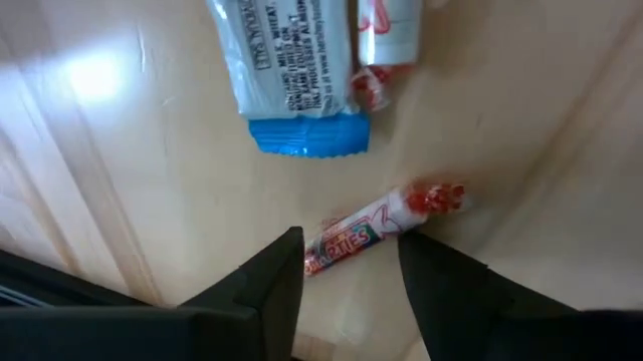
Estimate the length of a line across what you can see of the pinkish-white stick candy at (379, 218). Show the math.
Actual span ≈ 1.2 cm
Edge pixels: (372, 203), (387, 236)
Span in the image = sqrt((387 - 372)^2 + (236 - 203)^2) = 36 px
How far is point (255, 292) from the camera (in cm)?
6.3
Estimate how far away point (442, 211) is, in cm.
8.7
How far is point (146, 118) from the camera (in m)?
0.103
